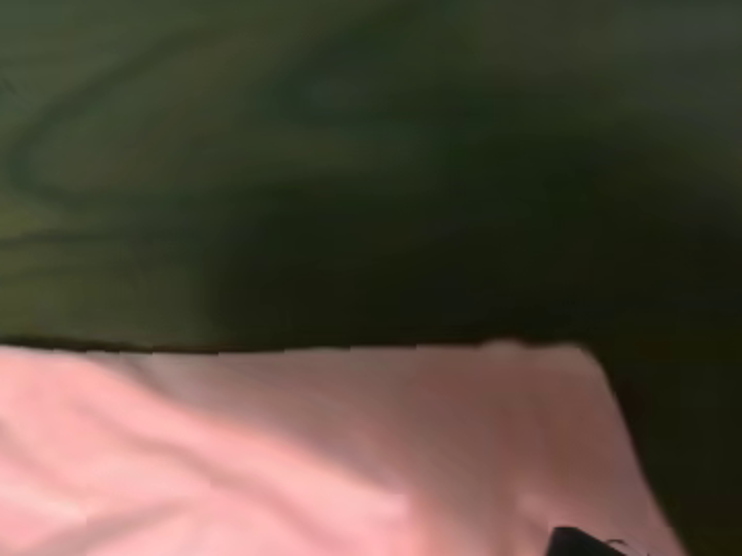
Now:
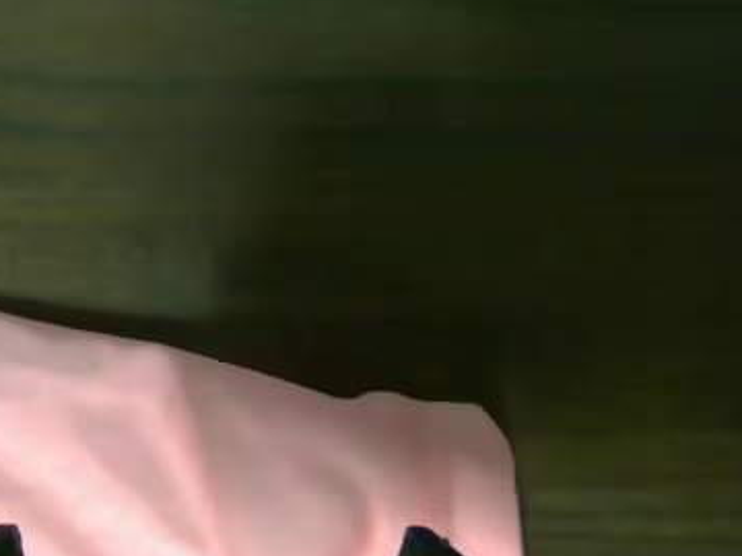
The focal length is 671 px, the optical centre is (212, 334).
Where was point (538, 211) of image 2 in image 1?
[567, 215]
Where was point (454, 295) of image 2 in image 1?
[524, 281]
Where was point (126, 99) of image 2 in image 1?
[264, 199]
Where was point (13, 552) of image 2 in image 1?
on the gripper
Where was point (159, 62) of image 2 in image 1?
[282, 172]
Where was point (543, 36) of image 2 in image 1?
[537, 110]
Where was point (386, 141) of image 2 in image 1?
[450, 192]
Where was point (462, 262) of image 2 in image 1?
[524, 258]
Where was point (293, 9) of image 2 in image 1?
[367, 124]
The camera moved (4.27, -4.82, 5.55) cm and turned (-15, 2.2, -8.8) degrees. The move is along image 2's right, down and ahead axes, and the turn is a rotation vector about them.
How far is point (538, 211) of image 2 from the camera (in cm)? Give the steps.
In image 1: (567, 215)
Lens distortion: small
Corrected for the turn = (567, 215) rotated by (15, -2.2, 8.8) degrees = (588, 85)
Parallax in y = 85 - 211 = -126 px
Pixels from centre = 85 - 334 = -249 px
Depth = (focal length · move down - pixels from centre · move ahead) / parallax = (671 · (-4.82) - (-249) · 5.55) / (-126) = (-3234.22 - (-1381.95)) / (-126) = -1852.27 / (-126) = 14.7 cm
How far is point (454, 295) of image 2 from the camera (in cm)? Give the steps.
In image 1: (524, 281)
Lens distortion: small
Corrected for the turn = (524, 281) rotated by (15, -2.2, 8.8) degrees = (525, 149)
Parallax in y = 149 - 295 = -146 px
Pixels from centre = 149 - 334 = -185 px
Depth = (focal length · move down - pixels from centre · move ahead) / parallax = (671 · (-4.82) - (-185) · 5.55) / (-146) = (-3234.22 - (-1026.75)) / (-146) = -2207.47 / (-146) = 15.1 cm
